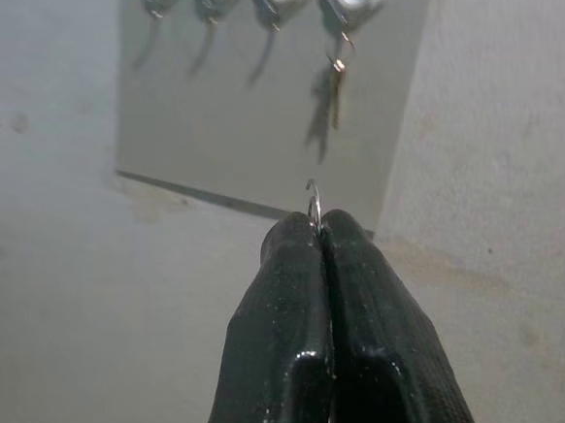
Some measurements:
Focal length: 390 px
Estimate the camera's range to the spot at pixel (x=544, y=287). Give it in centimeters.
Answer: 32.5
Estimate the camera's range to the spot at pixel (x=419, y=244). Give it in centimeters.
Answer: 34.7
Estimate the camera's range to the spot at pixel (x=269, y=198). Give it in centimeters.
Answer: 37.8
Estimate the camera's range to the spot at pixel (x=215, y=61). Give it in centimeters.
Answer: 36.4
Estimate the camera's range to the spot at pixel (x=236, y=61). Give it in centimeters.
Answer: 35.8
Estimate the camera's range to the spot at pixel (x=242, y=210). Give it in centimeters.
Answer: 39.2
